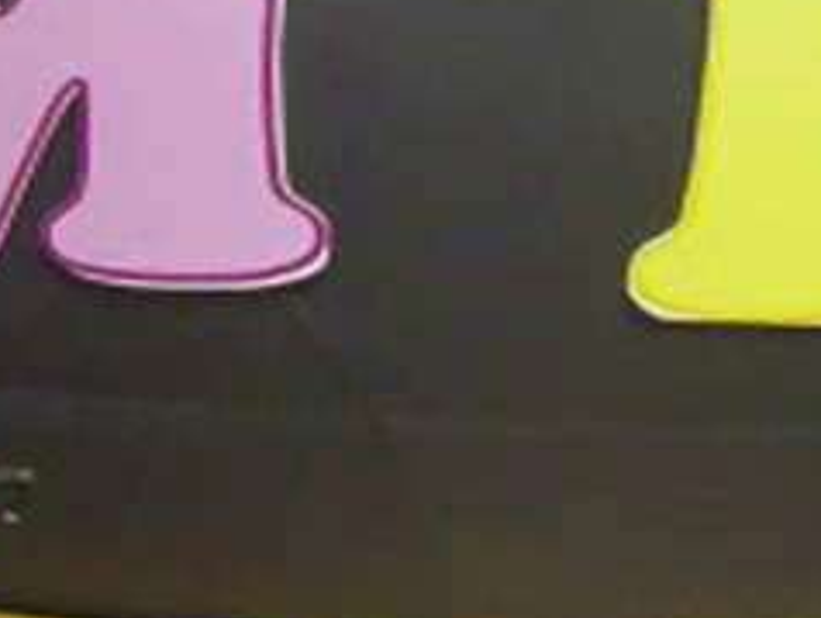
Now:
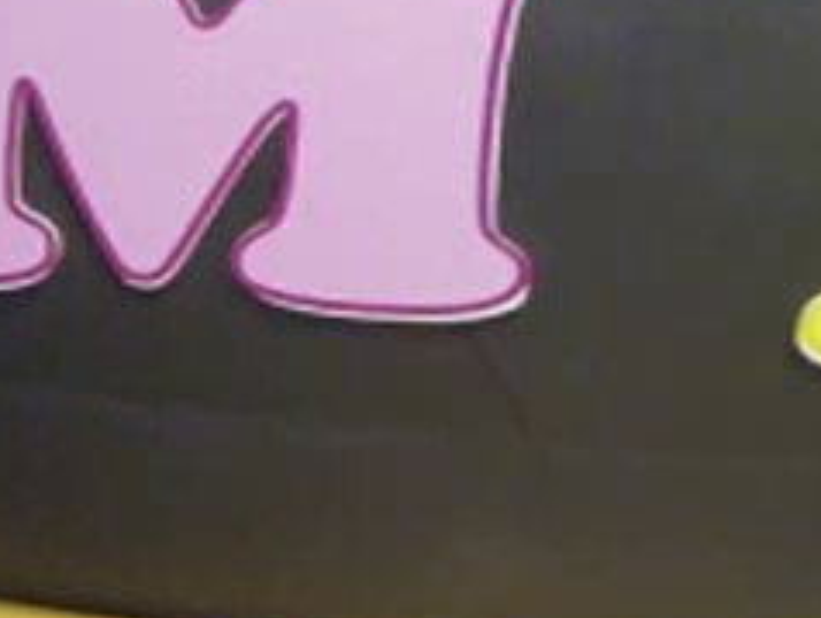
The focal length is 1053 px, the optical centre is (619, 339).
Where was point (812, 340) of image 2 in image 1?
[646, 290]
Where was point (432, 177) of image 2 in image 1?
[221, 142]
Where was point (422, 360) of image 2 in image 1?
[239, 330]
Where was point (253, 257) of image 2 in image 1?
[62, 232]
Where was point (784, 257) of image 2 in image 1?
[606, 202]
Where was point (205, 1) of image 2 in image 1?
out of view
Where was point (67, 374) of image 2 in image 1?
out of view
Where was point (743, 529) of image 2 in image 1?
[601, 509]
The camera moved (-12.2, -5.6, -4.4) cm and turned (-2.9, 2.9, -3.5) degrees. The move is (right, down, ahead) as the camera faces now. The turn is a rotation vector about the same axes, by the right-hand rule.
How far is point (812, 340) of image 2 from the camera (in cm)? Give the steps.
In image 1: (646, 290)
Lens distortion: small
Without the rotation = (646, 290) rotated by (2.9, -2.9, 3.5) degrees = (597, 237)
Parallax in x = 597 - 812 = -215 px
Pixels from centre = 597 - 619 = -22 px
Depth = (focal length * move right - pixels from centre * move ahead) / parallax = (1053 * (-12.2) - (-22) * (-4.4)) / (-215) = (-12846.6 - 96.8) / (-215) = -12943.4 / (-215) = 60.2 cm
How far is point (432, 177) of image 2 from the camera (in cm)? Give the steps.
In image 1: (221, 142)
Lens distortion: too large to triangulate
Depth by eye ≈ 51.7 cm
